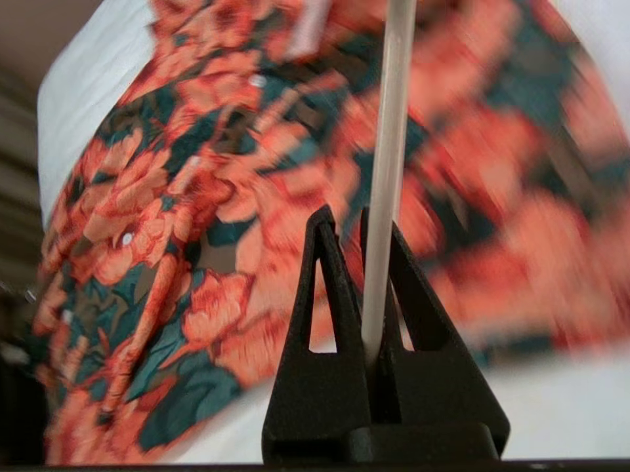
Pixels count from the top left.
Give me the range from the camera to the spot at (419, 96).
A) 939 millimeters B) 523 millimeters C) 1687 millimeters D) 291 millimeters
D

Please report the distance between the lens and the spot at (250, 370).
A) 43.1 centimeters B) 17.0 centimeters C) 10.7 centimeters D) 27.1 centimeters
D

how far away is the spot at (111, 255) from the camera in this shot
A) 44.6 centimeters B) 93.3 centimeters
A

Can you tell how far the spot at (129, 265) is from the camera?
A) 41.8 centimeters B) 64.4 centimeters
A

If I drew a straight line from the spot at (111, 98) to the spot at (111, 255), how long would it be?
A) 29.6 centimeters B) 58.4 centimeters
A

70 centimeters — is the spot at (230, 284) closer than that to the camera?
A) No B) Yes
B

